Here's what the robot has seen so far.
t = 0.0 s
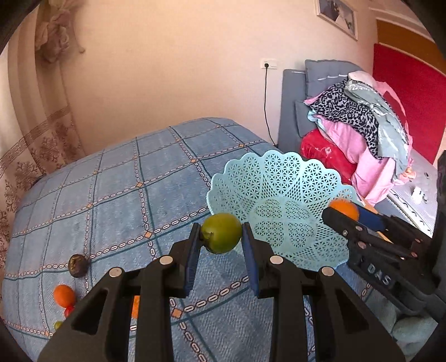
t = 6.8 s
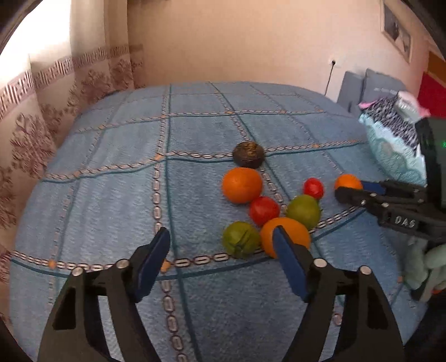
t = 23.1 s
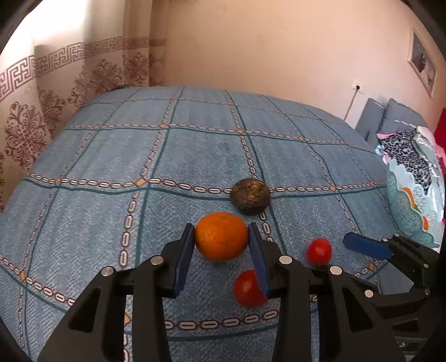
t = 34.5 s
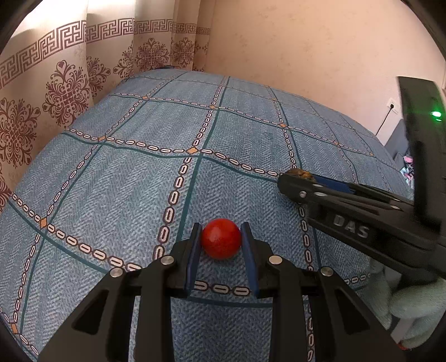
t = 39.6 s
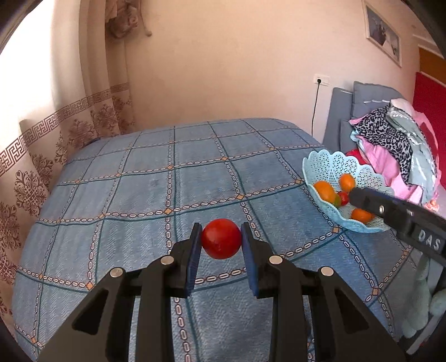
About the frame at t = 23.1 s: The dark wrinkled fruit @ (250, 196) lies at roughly 6.2 inches from the camera.
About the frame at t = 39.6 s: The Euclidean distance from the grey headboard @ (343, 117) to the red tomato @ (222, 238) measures 67.6 inches.
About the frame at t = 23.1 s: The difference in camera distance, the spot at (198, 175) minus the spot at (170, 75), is -29.0 inches.
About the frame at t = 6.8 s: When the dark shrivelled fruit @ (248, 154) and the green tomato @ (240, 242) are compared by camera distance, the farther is the dark shrivelled fruit.
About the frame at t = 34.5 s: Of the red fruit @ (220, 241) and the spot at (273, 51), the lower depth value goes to the red fruit @ (220, 241).
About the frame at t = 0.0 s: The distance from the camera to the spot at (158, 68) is 34.2 inches.
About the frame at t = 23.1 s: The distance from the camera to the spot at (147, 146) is 8.3 inches.
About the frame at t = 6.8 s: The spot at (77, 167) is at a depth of 7.2 inches.
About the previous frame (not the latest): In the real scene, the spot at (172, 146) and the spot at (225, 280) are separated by 6.0 inches, point to point.
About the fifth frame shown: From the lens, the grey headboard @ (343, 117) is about 47.8 inches away.
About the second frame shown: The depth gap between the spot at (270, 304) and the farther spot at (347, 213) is 2.5 inches.
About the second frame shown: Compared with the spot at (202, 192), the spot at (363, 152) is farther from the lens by 3.6 inches.
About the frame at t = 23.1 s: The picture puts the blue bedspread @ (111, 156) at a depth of 7.4 inches.
